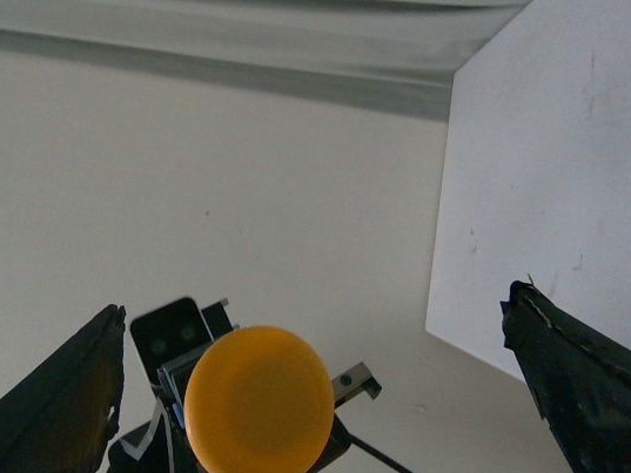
<question>Based on the wrist camera image, which vertical direction must the end effector shift to point directly at the yellow button?
1. down
2. up</question>
<answer>1. down</answer>
<question>Could you estimate how far the yellow button is from the camera?
1. 0.064 m
2. 0.107 m</question>
<answer>2. 0.107 m</answer>
<question>Could you work out how far sideways the hand must move to line up with the yellow button?</question>
<answer>0.008 m to the left.</answer>
